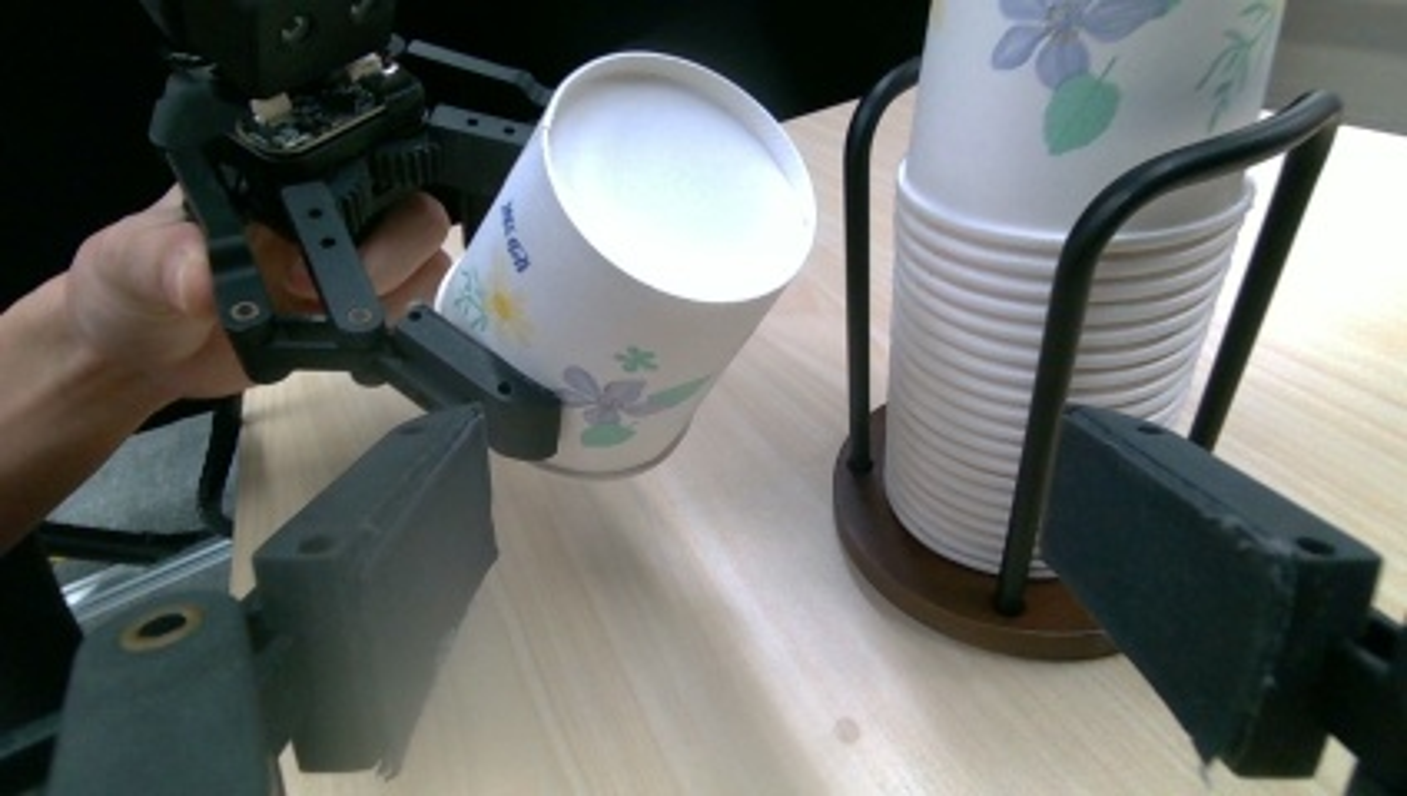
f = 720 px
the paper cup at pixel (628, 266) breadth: 54 mm
